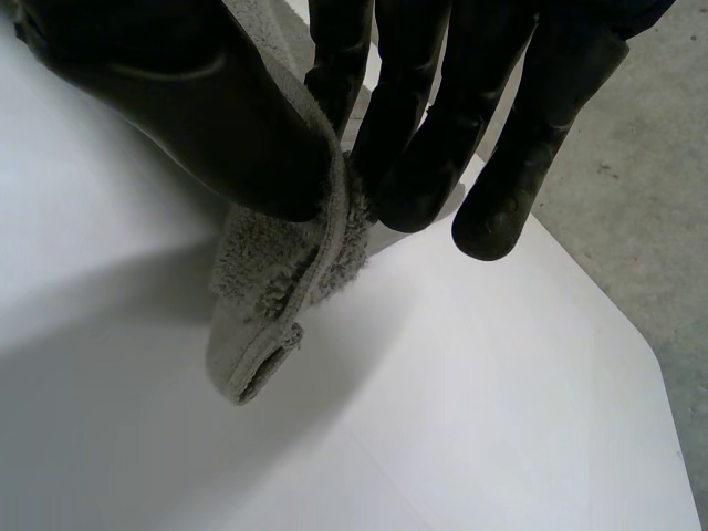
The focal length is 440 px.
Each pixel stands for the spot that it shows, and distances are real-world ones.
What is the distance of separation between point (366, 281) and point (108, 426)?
144mm

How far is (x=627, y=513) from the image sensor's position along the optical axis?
10.70 inches

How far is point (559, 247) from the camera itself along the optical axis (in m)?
0.605

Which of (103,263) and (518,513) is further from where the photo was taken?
(518,513)

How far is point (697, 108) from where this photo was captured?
0.512m

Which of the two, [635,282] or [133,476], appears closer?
[133,476]

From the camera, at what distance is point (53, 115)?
0.541ft

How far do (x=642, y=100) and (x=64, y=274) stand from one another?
0.636 m

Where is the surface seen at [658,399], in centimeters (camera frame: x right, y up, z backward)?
(33.6, -15.0, -47.0)

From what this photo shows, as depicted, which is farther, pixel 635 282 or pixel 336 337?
pixel 635 282

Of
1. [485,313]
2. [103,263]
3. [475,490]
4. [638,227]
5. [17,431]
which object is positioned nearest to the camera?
[17,431]

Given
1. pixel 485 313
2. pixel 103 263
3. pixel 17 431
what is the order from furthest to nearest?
pixel 485 313 → pixel 103 263 → pixel 17 431

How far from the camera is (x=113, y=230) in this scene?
0.151 m

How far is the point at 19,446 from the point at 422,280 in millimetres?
216

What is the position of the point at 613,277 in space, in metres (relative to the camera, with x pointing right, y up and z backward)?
(0.369, -0.021, -0.606)

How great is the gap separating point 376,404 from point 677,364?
0.614m

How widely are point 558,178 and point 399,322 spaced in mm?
478

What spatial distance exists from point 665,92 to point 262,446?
0.618 metres

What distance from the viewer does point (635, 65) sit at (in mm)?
527

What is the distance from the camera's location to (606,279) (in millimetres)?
610

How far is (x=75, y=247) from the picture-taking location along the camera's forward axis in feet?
0.454

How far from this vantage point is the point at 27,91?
165 millimetres

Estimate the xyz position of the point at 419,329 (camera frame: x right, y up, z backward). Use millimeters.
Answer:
(38, -37, -240)
